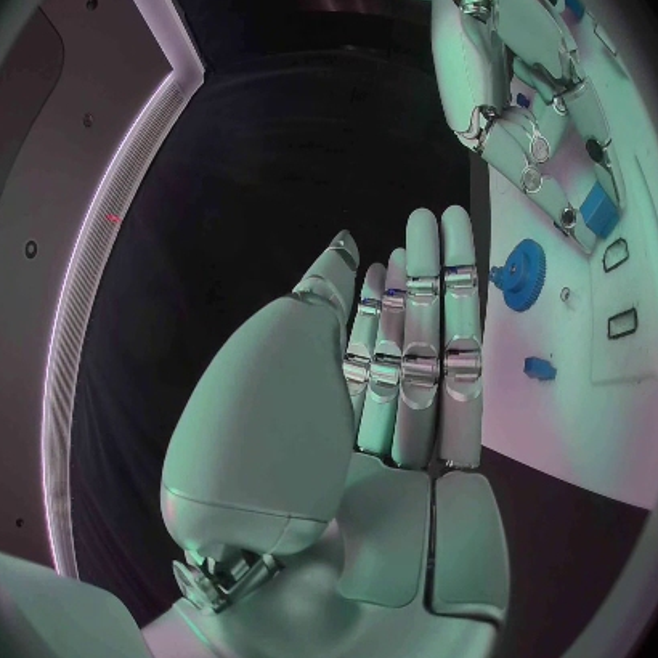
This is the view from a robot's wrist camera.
What depth does the camera see the spot at [408, 114] at, in inches?
Answer: about 23.3 in
Is the spot at [166, 206] more than 18 in from where the picture was taken?
Answer: yep
What's the distance to the spot at [487, 235] from the camera position, in inches?
Answer: about 10.6 in
Depth of the spot at [143, 316] from the viewer, in inches?
Answer: about 24.9 in
Along the viewing direction, how far away is the spot at [166, 138], in inches?
Answer: about 32.3 in
What is the true 3D distance from the spot at [137, 201] to the spot at [166, 206], in inches?
Answer: about 12.2 in
What's the distance to the spot at [137, 201] from the camera position, in inches?
Answer: about 30.3 in
